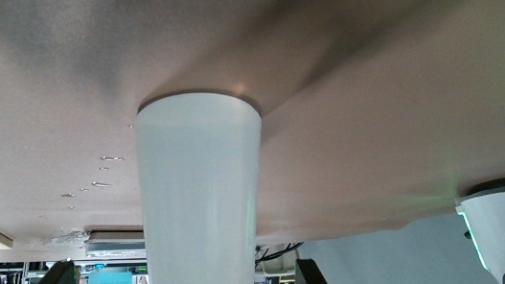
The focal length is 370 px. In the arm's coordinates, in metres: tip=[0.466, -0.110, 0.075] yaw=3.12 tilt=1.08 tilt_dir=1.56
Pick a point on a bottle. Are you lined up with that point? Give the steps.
Bottle: pixel (199, 223)
Spot straight below the gripper: (186, 264)
Gap right in the picture: about 0.006 m
Gap up in the picture: about -0.001 m
Picture right, in the arm's axes = (cos(yaw), sin(yaw)) = (cos(3.12), sin(3.12)) = (-1.000, 0.022)
Picture up, in the arm's axes = (-sin(yaw), cos(yaw)) = (-0.022, -1.000)
Move = gap right * picture right + gap up * picture up = 0.006 * (-1.000, 0.022) + (-0.001) * (-0.022, -1.000) = (-0.006, 0.001) m
Goal = tip + move = (0.466, -0.110) + (-0.006, 0.001) = (0.460, -0.109) m
Distance to move = sqrt((-0.006)^2 + 0.001^2) = 0.006 m
Lined up (within 0.02 m)? 0.006 < 0.02, so yes
